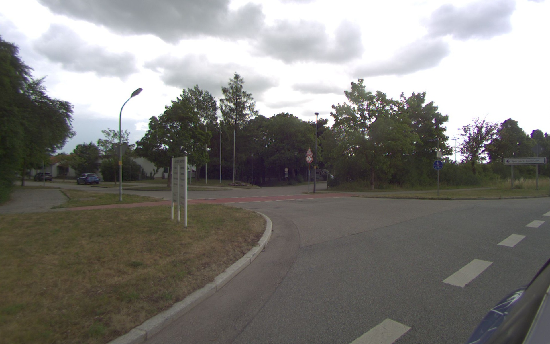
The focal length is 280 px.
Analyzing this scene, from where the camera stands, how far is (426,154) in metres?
30.3

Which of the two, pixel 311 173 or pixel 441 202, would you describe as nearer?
pixel 441 202

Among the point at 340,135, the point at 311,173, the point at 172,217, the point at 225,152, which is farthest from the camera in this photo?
the point at 311,173

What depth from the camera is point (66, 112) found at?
1621cm

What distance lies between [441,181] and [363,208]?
25.2 meters

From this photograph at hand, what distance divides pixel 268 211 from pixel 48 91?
16.2m

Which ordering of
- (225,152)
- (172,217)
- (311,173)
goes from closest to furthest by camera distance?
(172,217), (225,152), (311,173)

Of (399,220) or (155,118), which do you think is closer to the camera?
(399,220)

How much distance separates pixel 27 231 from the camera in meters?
6.30

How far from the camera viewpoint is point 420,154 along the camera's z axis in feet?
103

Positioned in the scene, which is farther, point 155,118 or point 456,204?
point 155,118

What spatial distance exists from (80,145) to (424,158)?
63.8 meters

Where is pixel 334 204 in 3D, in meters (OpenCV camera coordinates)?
(2.93, 1.60, 13.12)

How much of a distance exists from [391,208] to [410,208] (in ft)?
2.44

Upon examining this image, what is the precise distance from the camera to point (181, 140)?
26.4m

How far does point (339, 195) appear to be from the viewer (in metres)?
18.6

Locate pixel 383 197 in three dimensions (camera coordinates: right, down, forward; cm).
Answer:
(684, 167, 1731)

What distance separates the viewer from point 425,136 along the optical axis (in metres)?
30.6

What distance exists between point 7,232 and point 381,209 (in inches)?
444

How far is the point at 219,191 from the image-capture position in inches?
1000

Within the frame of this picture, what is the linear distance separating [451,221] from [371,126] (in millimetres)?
19341

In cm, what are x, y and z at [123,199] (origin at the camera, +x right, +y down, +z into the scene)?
(-853, 169, 1637)

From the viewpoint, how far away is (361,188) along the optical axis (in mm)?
26413
